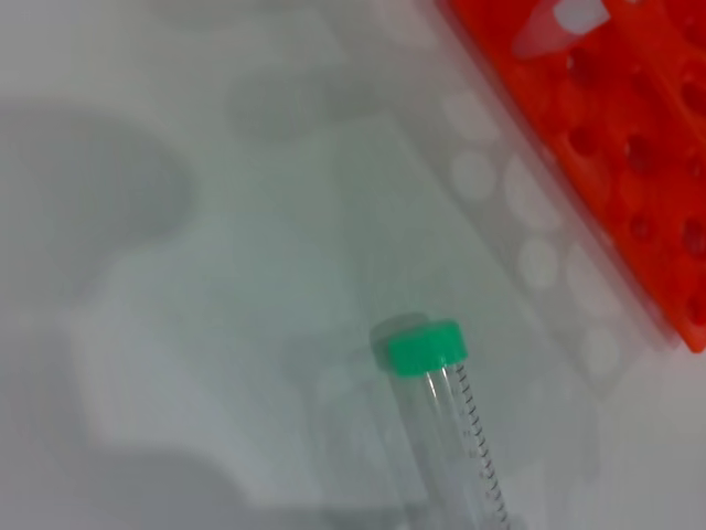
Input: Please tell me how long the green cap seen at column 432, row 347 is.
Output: Around 21 mm long.
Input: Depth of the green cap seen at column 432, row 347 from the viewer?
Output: Close to 185 mm.
